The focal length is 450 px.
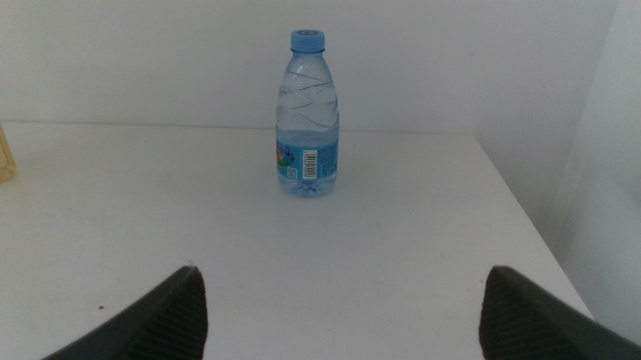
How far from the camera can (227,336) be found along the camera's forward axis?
1.029 ft

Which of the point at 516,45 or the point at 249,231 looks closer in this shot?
the point at 249,231

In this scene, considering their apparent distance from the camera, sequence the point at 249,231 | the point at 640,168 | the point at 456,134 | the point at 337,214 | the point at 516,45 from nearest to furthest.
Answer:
the point at 249,231, the point at 337,214, the point at 640,168, the point at 516,45, the point at 456,134

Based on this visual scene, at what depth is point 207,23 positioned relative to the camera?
56.8 centimetres

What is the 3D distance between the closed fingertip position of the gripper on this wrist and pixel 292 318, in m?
0.223

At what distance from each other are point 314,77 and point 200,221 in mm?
177

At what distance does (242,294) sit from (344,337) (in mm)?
86

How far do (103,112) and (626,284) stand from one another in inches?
27.47

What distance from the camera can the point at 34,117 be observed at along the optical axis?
2.097ft

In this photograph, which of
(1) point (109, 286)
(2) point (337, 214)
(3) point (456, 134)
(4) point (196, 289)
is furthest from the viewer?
(3) point (456, 134)

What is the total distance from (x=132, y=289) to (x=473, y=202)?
13.41 inches

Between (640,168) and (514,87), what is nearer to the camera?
(640,168)

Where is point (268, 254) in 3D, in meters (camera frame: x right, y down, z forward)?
(-0.039, 0.063, 0.394)

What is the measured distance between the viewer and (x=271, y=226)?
433 mm

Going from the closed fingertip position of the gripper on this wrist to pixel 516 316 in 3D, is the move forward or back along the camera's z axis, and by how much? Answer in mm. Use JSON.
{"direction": "back", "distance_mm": 20}

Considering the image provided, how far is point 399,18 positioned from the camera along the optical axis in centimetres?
56.2

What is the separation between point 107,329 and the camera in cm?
8.5

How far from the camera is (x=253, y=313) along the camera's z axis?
33.4 cm

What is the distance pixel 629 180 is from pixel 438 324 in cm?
35.0

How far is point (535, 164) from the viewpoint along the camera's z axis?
2.176 ft

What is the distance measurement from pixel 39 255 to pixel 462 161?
46.4 cm

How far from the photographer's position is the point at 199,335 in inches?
4.47

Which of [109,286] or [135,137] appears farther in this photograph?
[135,137]

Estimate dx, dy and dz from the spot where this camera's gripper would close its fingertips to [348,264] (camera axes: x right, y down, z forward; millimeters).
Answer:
(22, 38, 267)

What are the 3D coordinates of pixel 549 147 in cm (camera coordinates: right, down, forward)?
(33.6, -5.0, 64.9)

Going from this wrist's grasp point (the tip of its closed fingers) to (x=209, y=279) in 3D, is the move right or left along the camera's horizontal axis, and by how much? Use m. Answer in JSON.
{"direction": "left", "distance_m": 0.091}

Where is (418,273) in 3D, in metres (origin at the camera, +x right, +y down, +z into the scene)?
(0.087, 0.076, 0.378)
